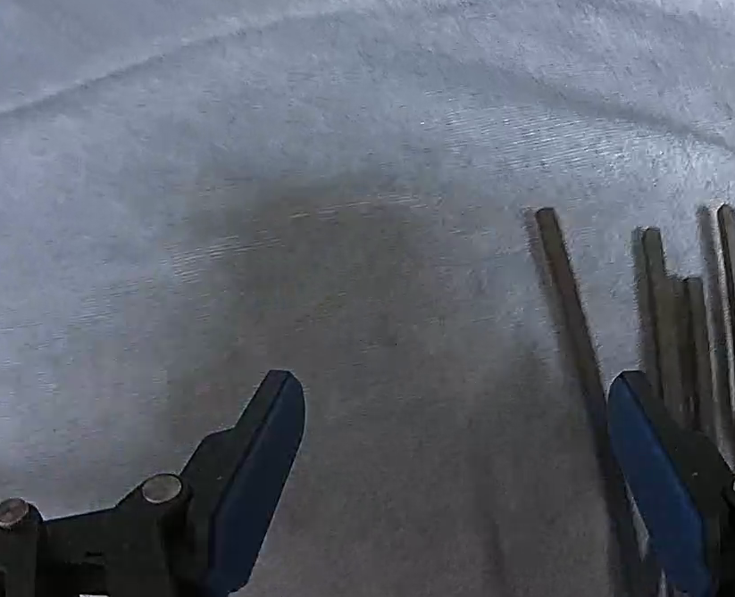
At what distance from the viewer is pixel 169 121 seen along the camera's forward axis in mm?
213

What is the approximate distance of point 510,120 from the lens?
19.8cm

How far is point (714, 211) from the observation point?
0.580 ft

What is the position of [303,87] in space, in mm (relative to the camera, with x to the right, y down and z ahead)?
(-28, -85, 213)

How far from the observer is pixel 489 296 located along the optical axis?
17.5cm

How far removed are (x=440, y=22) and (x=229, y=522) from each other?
21.8 centimetres

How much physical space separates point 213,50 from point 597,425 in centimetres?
21.9

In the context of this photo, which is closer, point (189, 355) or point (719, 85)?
point (189, 355)

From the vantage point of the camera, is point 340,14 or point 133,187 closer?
point 133,187

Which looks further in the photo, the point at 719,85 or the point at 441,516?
the point at 719,85

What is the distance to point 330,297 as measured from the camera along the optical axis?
18.0cm

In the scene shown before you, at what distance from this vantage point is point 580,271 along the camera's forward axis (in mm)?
174

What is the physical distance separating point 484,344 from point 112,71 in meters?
0.21

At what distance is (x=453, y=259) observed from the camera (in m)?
0.18

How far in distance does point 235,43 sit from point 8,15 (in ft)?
0.60

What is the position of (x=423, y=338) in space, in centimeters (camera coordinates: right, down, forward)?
(1.7, 1.3, 17.2)

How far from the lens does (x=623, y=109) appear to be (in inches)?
7.73

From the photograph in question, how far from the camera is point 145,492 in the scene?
7.9 centimetres

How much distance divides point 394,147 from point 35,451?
6.93 inches

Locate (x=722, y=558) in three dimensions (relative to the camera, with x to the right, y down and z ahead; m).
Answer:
(0.048, 0.039, 0.060)

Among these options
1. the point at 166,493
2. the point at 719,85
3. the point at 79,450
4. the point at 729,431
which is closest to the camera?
the point at 166,493

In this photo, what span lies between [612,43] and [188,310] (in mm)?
210

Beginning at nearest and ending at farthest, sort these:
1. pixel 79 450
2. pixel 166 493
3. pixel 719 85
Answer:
pixel 166 493
pixel 79 450
pixel 719 85
